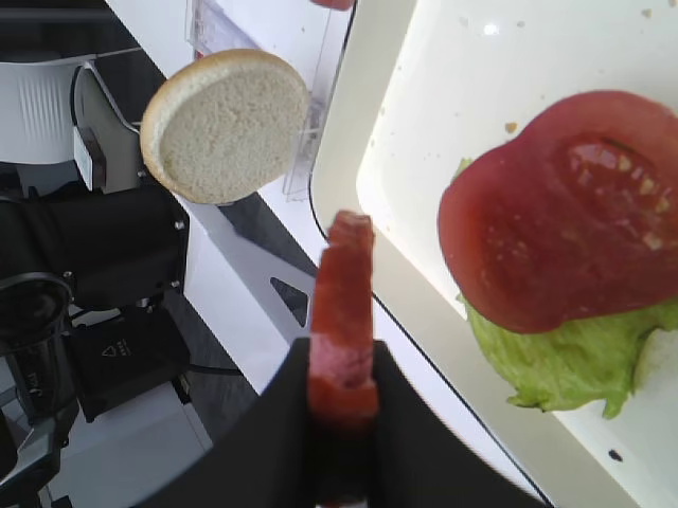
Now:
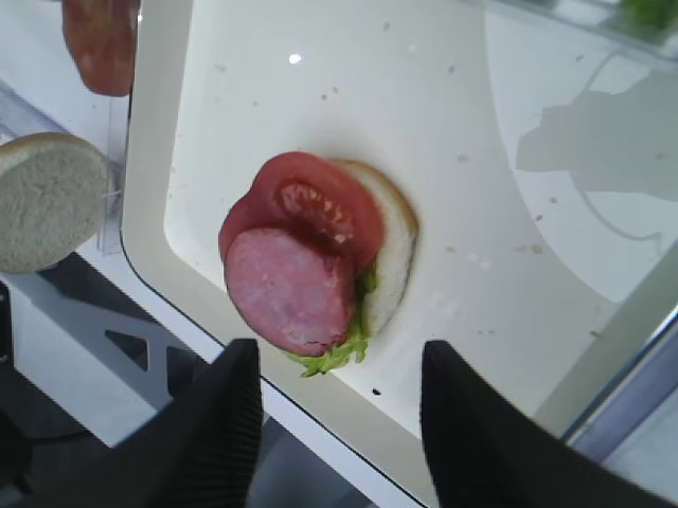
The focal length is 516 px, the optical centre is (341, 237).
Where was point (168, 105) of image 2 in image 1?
[398, 23]
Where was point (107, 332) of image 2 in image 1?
[272, 280]
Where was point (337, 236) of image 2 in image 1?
[648, 237]
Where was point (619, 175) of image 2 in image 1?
out of view
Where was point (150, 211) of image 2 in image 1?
[348, 157]
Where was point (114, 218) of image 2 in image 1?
[305, 161]
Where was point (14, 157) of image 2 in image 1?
[214, 72]
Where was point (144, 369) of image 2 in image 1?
[301, 325]
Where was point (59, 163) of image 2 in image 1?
[260, 86]
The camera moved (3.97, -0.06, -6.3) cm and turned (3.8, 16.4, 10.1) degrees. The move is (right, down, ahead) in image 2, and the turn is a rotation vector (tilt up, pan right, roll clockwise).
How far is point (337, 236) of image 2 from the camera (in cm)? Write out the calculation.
Match in image 1: (648, 237)
Lens distortion: small
With the camera's turn undone = (648, 237) rotated by (-3.8, -16.4, -10.1) degrees = (472, 234)
Disparity in x = 472 - 337 = 135 px
Pixels from centre = 472 - 341 = 131 px
Depth = (focal length × move right - pixels from centre × move ahead) / disparity = (516 × 3.97 - 131 × (-6.3)) / 135 = (2048.52 - (-825.3)) / 135 = 2873.82 / 135 = 21.3 cm
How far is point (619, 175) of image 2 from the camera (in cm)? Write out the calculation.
Match in image 1: out of view, so can't triangulate
Depth by eye ≈ 17.8 cm
